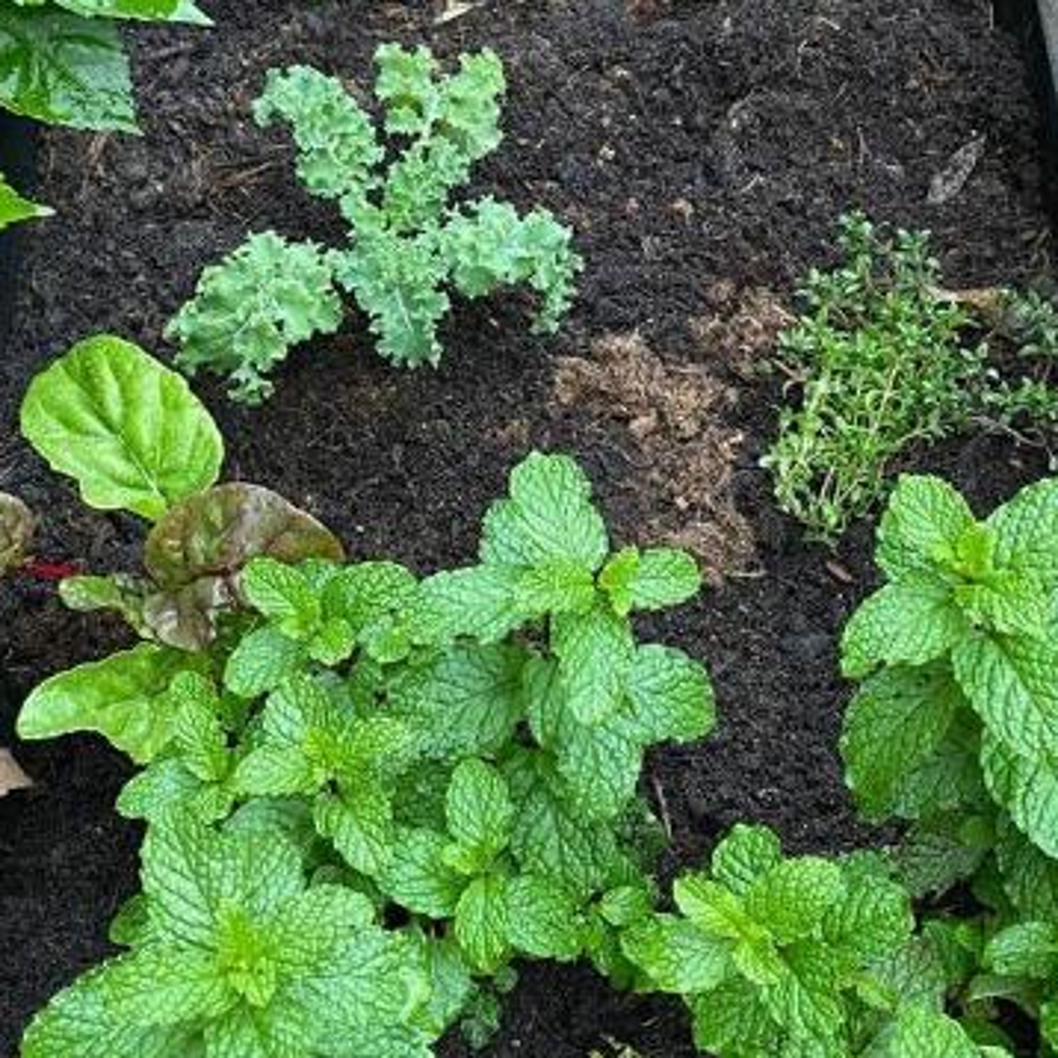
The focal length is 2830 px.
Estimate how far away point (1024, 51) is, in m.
1.66
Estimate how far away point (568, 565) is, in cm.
119.1
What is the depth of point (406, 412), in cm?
150.7
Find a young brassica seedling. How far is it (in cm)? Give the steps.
Position in the image: (379, 223)
Opposite edges: (187, 367), (503, 99)
Apparent span = √((503 − 187)² + (367 − 99)²) = 414 px
True span ≈ 21.8 cm
Depth = focal length × true span / apparent span = 2830 × 21.8 / 414 = 149.0 cm
